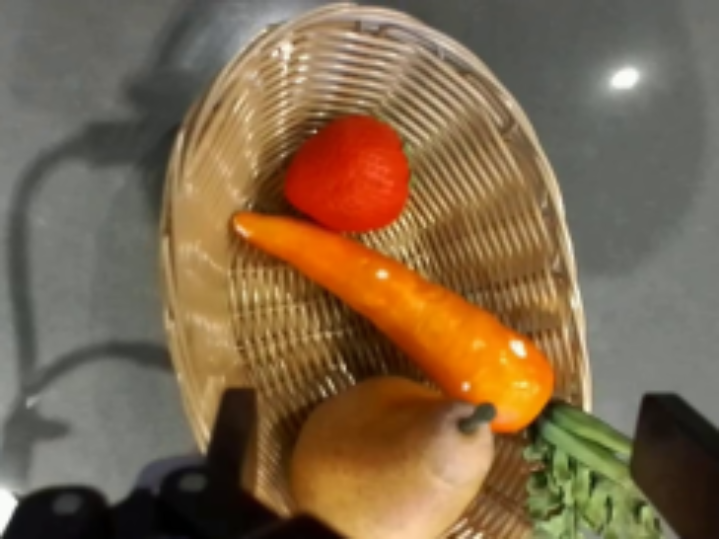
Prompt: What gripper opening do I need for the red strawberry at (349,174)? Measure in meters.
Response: My estimate is 0.046 m.

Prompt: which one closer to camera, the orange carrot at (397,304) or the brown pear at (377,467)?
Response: The closer one is the brown pear.

